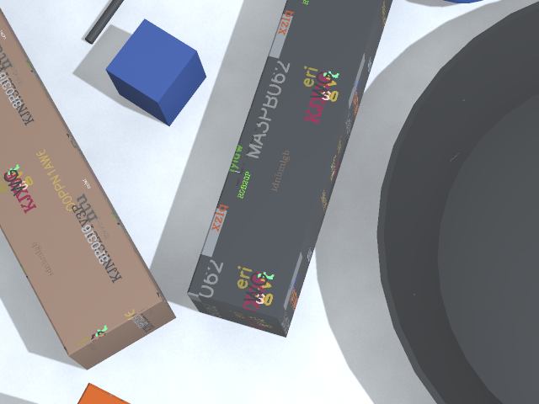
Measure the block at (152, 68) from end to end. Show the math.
Actual span ≈ 4.2 cm
Opposite edges: (123, 46), (190, 97)
Apparent span = √((190 - 123)² + (97 - 46)²) = 84 px
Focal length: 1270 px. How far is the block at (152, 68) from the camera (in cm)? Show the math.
Depth = focal length · actual span / apparent span = 1270 · 4.2 / 84 = 63.5 cm
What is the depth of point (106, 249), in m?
0.570
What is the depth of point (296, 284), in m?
0.574
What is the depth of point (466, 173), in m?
0.598
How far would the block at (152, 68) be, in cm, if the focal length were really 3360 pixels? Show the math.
Depth = focal length · actual span / apparent span = 3360 · 4.2 / 84 = 168.0 cm
